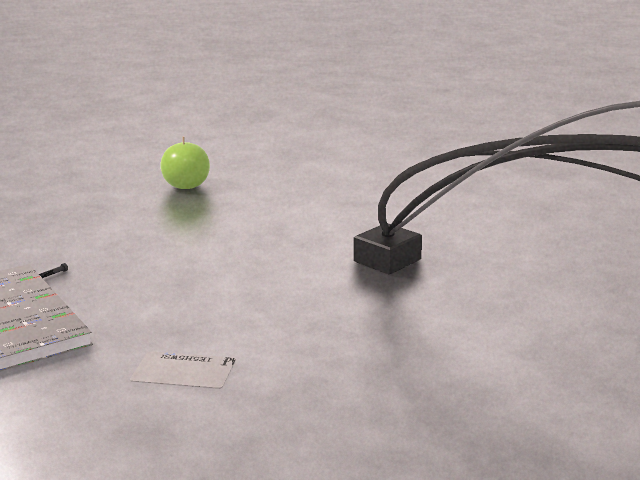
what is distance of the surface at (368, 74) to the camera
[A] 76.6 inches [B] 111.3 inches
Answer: [A]
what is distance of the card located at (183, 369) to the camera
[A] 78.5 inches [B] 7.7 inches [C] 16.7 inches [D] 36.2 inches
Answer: [D]
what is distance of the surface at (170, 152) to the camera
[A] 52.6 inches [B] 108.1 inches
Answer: [A]
